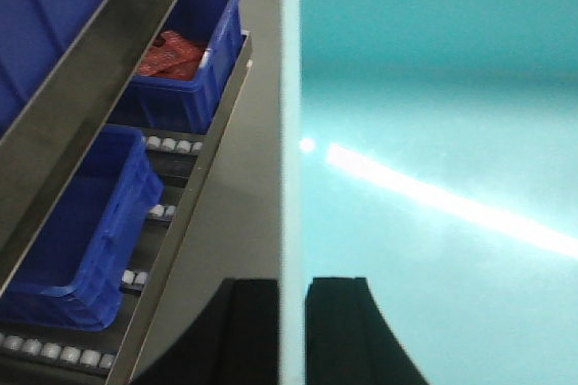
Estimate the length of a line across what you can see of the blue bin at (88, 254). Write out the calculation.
Actual size ≈ 33.3 cm
Edge pixels: (47, 325), (146, 157)
Apparent size = √((146 - 47)² + (325 - 157)²) = 195 px
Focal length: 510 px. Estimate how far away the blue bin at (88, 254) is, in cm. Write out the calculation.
Distance from the camera = focal length · actual size / apparent size = 510 · 33.3 / 195 = 87.1 cm
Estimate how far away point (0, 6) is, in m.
0.411
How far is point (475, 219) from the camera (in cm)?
22.3
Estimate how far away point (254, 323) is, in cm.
9.6
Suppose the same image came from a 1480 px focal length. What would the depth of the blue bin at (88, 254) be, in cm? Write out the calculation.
Distance from the camera = focal length · actual size / apparent size = 1480 · 33.3 / 195 = 252.7 cm
